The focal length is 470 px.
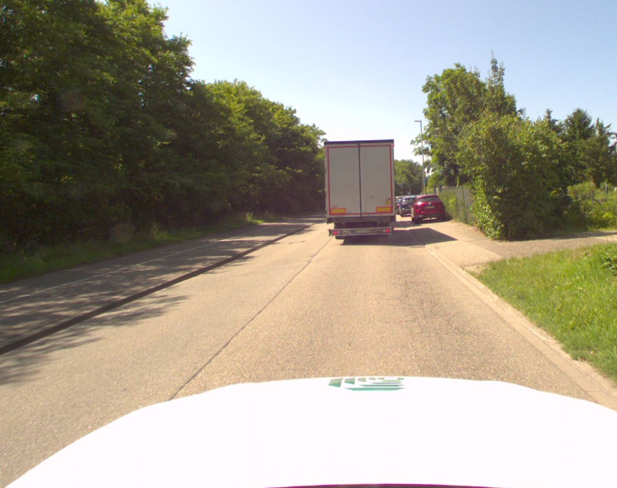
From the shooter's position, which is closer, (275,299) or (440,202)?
(275,299)

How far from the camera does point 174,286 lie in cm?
1099

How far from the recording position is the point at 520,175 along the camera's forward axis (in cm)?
1373

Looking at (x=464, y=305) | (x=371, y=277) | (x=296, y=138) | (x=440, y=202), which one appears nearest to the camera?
(x=464, y=305)

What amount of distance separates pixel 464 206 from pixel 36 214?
17.8m

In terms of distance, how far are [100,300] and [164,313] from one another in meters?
2.38

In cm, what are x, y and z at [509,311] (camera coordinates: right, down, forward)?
(272, 90, 615)

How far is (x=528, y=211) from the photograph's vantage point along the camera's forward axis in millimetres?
13725

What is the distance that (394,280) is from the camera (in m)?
9.00

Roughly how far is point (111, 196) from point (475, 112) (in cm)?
1703

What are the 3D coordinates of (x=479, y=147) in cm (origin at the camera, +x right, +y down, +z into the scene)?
(558, -307, 1449)

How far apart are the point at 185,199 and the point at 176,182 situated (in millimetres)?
5424

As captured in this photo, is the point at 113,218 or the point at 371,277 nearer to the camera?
the point at 371,277

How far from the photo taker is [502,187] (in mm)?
13731

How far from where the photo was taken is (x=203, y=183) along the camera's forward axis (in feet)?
88.0

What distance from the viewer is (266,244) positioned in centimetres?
2120

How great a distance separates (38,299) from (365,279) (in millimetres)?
6243

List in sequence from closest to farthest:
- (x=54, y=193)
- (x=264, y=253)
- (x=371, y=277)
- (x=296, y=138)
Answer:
(x=371, y=277)
(x=264, y=253)
(x=54, y=193)
(x=296, y=138)

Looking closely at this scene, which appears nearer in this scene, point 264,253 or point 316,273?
point 316,273

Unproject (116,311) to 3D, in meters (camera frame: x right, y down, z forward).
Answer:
(-3.23, 1.11, 8.63)

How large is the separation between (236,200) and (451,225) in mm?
23023

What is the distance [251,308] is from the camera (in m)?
7.37

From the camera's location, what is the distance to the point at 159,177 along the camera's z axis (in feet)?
93.4
